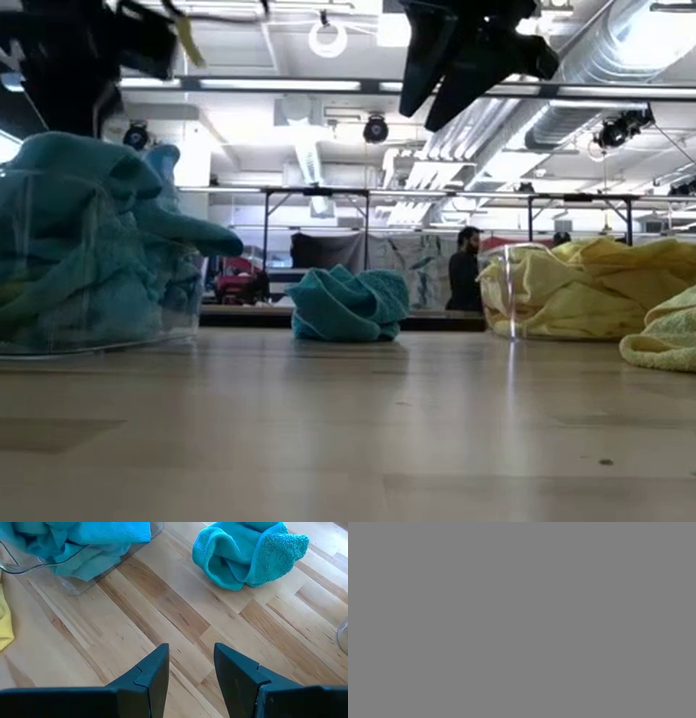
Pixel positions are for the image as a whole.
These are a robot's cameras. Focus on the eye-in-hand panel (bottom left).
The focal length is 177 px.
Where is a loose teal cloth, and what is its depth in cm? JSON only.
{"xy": [247, 554], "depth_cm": 25.7}
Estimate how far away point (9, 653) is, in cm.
29.8
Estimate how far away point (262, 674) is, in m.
0.066
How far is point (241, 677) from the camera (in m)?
0.070
